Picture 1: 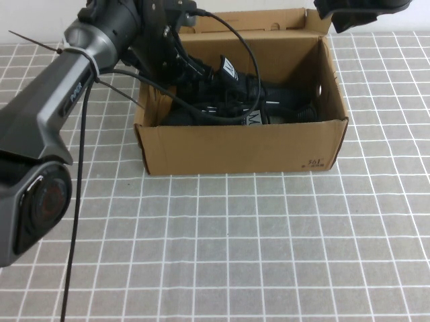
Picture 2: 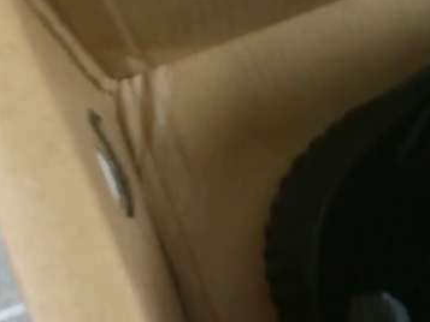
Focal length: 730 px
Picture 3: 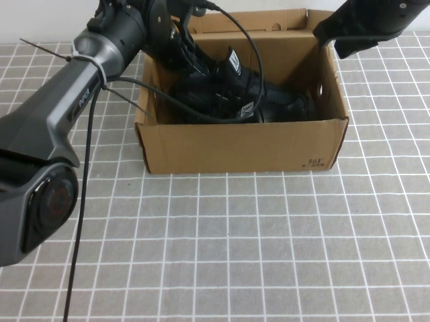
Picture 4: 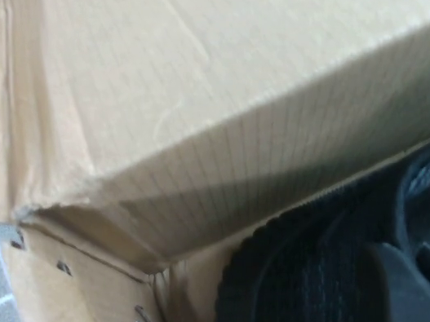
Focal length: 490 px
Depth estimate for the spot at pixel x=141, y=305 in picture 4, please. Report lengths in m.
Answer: Approx. 0.200m.
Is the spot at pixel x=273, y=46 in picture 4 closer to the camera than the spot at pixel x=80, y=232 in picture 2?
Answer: No.
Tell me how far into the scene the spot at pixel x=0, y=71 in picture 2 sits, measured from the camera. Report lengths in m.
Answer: Approx. 0.101m.
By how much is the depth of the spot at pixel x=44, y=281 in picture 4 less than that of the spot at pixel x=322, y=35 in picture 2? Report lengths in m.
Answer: 0.112m.
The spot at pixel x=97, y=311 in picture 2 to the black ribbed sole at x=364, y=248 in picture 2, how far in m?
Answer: Approx. 0.079m.
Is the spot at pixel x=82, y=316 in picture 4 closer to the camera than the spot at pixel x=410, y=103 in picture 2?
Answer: Yes.
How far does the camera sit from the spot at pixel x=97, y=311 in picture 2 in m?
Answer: Approx. 0.096m.
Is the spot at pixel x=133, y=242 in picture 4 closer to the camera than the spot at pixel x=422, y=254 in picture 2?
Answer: No.
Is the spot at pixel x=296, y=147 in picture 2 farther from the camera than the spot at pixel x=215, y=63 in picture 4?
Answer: Yes.
